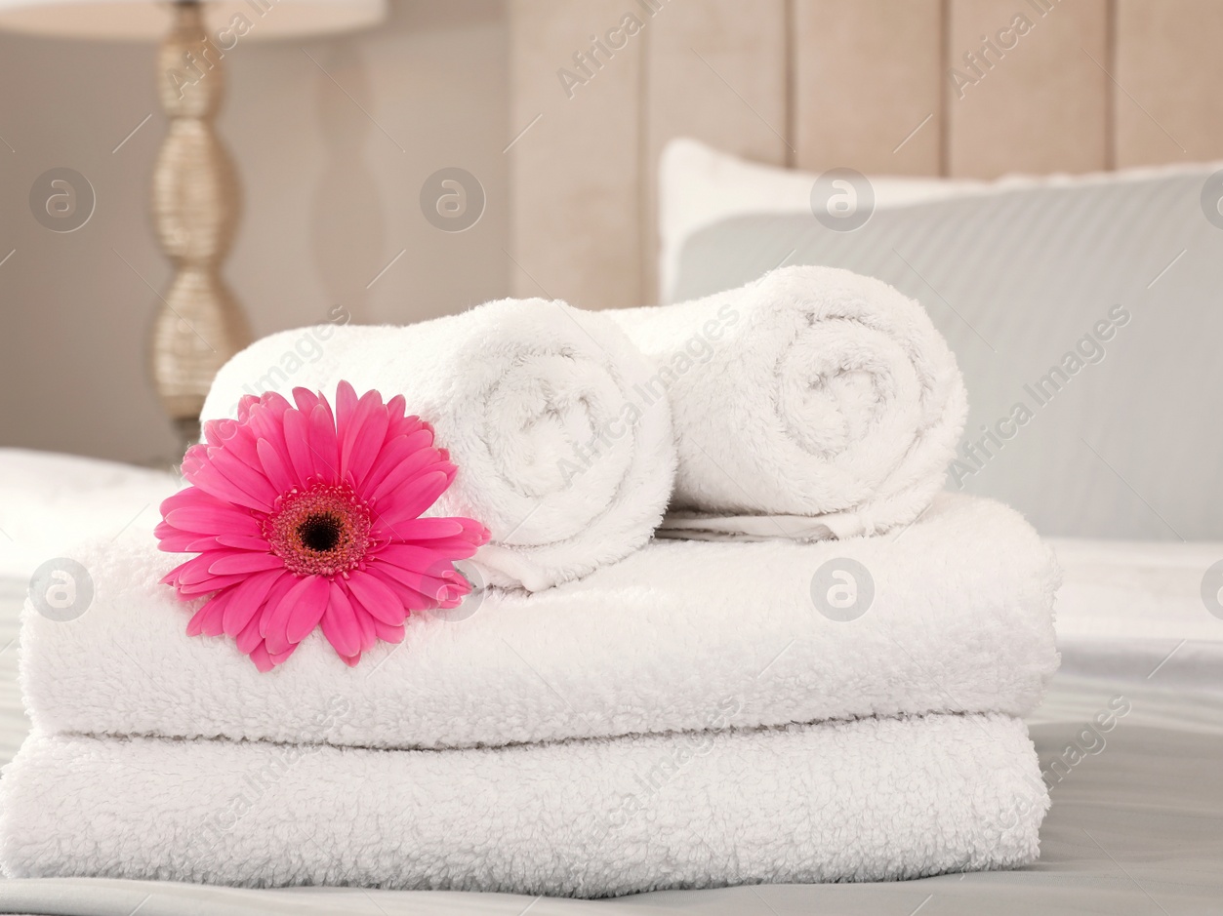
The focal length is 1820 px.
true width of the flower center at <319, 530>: 3.6 cm
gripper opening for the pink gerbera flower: 10.5 cm
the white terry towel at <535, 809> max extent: 33.8 cm
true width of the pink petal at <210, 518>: 0.9 cm
